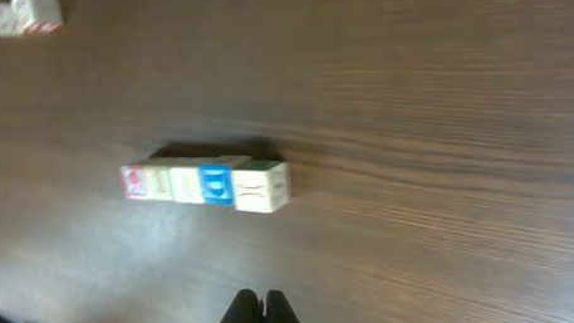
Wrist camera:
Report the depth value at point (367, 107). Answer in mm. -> 263mm
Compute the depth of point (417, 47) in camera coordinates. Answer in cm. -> 24.0cm
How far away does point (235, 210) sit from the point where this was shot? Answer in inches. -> 13.3in
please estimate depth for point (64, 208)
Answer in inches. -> 18.2in
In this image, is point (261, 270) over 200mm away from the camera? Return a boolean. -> True
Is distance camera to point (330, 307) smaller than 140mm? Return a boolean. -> False
